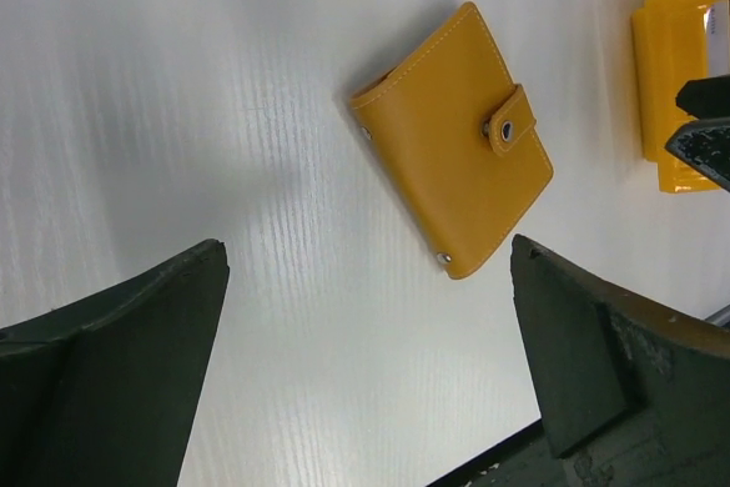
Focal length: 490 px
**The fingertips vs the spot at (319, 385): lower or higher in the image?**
Higher

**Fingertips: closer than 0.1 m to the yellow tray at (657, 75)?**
No

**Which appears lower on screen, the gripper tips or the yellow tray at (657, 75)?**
The gripper tips

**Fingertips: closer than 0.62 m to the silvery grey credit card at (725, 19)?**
Yes

